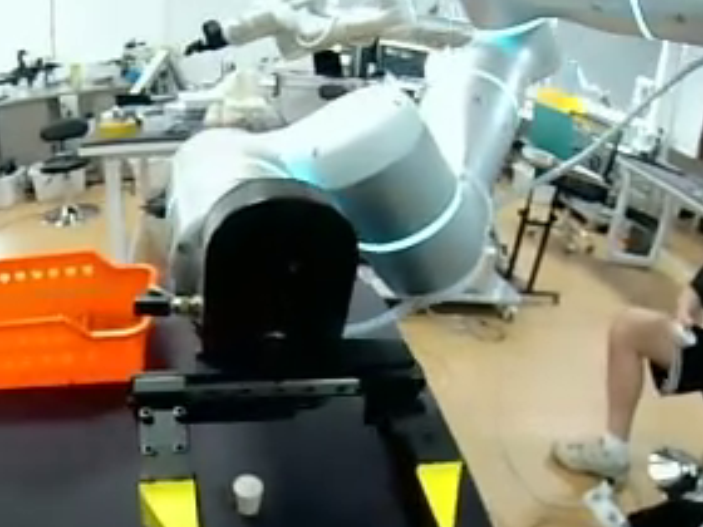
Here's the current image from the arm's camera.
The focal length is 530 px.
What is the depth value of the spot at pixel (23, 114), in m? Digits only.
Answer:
3.26
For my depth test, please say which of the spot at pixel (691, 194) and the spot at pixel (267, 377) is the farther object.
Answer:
spot at pixel (691, 194)
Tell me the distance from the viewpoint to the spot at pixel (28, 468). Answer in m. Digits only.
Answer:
0.36
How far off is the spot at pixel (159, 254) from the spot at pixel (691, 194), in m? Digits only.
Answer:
3.07
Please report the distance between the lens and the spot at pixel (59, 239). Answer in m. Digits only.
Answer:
2.63
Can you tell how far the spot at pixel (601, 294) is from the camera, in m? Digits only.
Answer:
2.94
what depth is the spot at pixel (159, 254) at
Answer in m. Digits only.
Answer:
2.47
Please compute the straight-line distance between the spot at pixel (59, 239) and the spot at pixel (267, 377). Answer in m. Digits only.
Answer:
2.85
